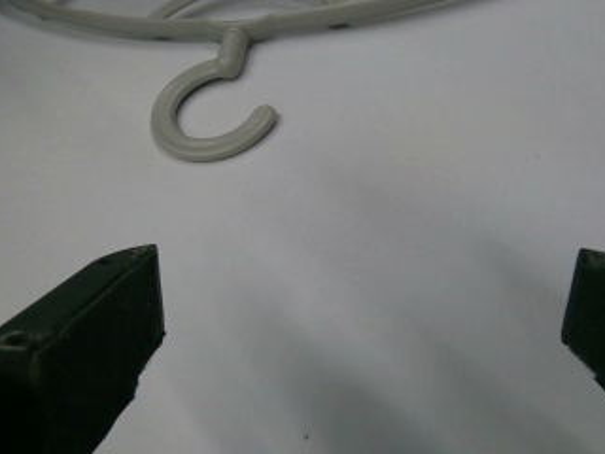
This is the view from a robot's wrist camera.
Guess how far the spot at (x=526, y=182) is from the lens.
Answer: 0.15 m
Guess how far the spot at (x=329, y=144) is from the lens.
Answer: 0.18 m
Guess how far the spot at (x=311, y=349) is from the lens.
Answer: 0.14 m
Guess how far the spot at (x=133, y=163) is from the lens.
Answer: 0.20 m
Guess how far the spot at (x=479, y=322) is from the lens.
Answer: 0.13 m
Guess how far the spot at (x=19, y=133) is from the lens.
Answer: 0.22 m
